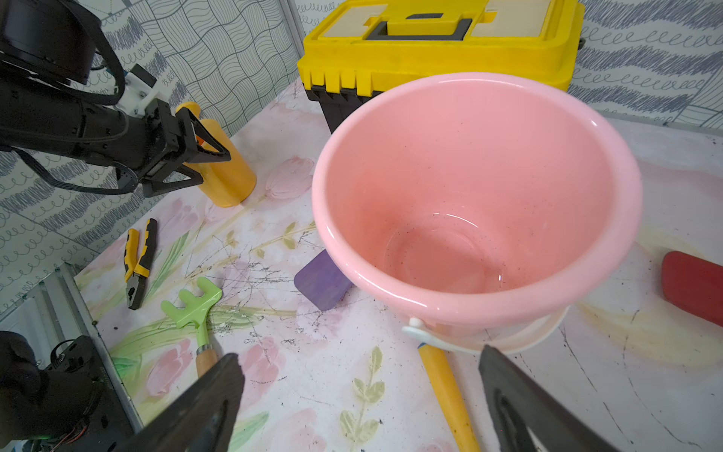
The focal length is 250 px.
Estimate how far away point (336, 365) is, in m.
0.30
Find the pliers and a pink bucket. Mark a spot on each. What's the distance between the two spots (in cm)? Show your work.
Pliers: pixel (136, 267), depth ≈ 42.9 cm
Pink bucket: pixel (478, 189), depth ≈ 30.2 cm
Offset in the image plane ≈ 53.1 cm
Depth offset = 42.9 - 30.2 = 12.7 cm
Distance = sqrt(offset in the image plane^2 + depth offset^2) = sqrt(53.1^2 + 12.7^2) = 54.6 cm
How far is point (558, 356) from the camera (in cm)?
25.9
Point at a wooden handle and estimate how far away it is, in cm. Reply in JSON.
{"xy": [202, 360], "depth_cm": 31.5}
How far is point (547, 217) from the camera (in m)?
0.23
